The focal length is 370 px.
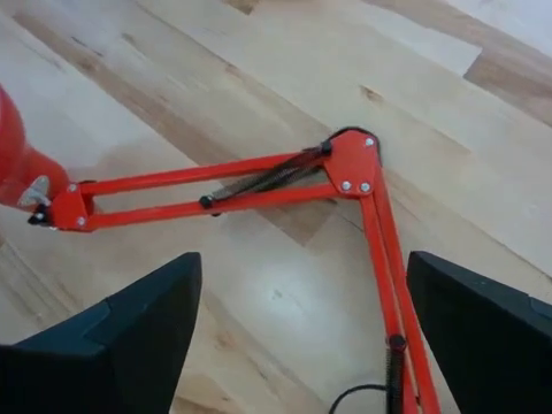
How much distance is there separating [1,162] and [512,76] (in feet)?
1.243

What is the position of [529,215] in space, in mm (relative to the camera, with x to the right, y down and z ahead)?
(185, 6, 268)

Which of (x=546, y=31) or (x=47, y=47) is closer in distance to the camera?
(x=546, y=31)

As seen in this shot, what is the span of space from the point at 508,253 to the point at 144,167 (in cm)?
31.6

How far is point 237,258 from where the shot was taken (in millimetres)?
323

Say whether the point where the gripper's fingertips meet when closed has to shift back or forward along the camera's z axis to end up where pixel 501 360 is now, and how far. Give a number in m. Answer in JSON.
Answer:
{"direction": "back", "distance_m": 0.039}

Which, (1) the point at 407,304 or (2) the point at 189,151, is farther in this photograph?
(2) the point at 189,151

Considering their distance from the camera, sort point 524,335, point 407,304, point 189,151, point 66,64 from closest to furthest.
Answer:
point 524,335 → point 407,304 → point 189,151 → point 66,64

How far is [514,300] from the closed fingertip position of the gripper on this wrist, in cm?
5.0

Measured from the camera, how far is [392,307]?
9.86 inches

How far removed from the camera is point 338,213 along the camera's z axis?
305mm

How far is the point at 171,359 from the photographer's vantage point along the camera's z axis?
0.277 ft

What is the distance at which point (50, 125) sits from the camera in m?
0.394

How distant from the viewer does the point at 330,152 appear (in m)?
0.281

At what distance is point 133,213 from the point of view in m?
0.306

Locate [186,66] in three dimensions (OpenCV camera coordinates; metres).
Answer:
(-0.085, -0.135, 0.359)

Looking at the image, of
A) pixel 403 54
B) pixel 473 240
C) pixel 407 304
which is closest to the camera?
pixel 407 304

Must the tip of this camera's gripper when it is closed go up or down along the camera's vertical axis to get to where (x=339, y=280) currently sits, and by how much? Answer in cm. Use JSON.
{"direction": "down", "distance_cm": 3.9}

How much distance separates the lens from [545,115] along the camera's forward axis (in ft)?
0.898

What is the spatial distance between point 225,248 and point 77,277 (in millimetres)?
156

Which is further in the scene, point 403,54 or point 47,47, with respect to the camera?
point 47,47

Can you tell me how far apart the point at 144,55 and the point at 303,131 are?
0.185 metres

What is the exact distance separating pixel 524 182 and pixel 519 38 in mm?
113

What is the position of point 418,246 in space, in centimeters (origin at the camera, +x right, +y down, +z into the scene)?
(10.9, 3.0, 28.6)

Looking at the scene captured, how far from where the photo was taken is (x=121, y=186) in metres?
0.305

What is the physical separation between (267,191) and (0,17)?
39.8cm

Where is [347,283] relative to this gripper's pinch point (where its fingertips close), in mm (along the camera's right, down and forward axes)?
(45, 42, 187)
